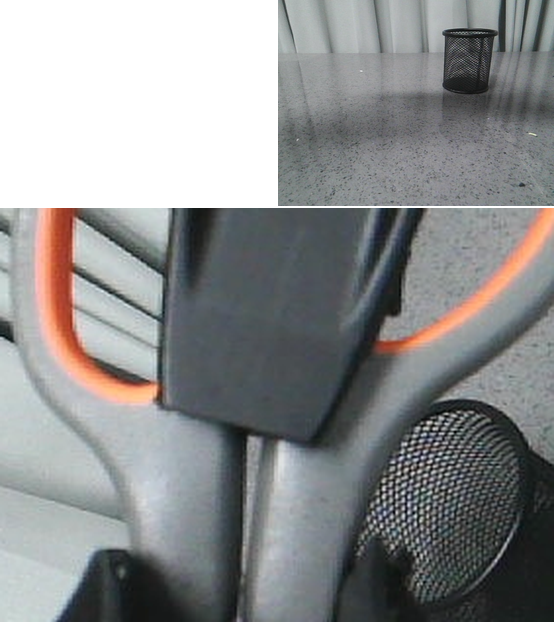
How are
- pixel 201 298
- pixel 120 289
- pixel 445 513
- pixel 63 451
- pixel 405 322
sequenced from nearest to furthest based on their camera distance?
pixel 201 298, pixel 445 513, pixel 405 322, pixel 63 451, pixel 120 289

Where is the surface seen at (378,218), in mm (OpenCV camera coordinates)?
(11, -21, 104)

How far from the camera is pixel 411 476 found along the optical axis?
15.77 inches

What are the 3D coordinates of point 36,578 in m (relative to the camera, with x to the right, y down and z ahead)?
(-0.141, 0.095, 0.570)

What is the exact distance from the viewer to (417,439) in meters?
0.401

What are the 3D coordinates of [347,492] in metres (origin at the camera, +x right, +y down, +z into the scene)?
(0.008, 0.009, 0.109)

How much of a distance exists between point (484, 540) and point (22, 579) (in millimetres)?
309

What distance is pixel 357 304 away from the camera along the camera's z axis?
0.103 m

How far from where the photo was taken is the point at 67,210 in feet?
0.358

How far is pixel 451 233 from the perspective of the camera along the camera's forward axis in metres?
0.613

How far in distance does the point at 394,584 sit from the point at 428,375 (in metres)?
0.023

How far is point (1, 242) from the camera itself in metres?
0.642

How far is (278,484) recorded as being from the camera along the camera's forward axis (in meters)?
0.110

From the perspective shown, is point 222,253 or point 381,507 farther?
point 381,507

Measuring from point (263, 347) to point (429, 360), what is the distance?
0.019 metres

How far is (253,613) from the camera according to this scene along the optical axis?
111 millimetres

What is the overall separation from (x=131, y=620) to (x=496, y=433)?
29.8cm

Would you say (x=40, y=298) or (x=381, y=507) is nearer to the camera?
(x=40, y=298)

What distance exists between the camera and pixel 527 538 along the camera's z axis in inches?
13.88

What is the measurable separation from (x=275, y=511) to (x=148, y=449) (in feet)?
0.052

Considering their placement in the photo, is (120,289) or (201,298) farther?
(120,289)

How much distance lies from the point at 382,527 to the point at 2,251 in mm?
367

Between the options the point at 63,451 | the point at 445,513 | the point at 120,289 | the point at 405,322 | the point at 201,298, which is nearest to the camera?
the point at 201,298
